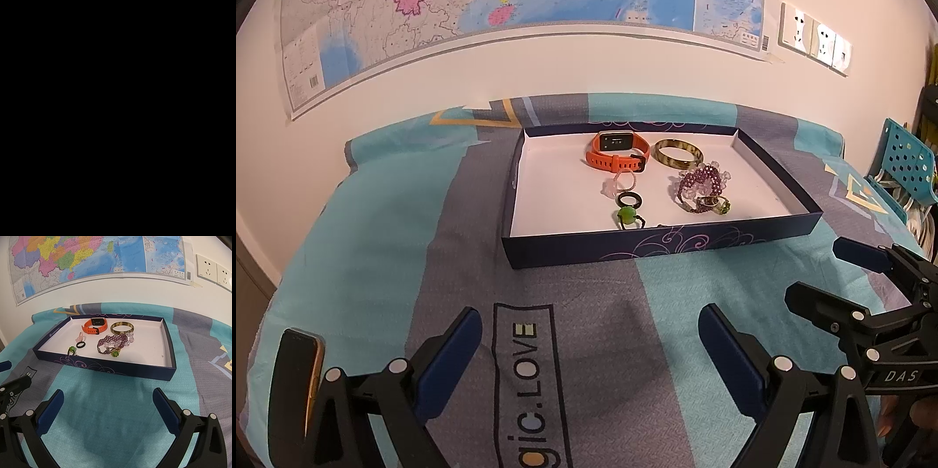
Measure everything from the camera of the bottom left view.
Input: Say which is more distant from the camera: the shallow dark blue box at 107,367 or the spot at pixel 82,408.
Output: shallow dark blue box at 107,367
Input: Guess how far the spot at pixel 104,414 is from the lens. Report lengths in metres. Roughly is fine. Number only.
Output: 0.13
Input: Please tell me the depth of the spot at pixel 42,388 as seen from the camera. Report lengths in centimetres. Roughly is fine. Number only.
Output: 16
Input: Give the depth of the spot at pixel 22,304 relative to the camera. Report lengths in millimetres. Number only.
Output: 454
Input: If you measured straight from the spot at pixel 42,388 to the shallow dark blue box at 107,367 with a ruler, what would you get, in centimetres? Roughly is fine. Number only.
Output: 13
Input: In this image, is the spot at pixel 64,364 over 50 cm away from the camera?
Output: no
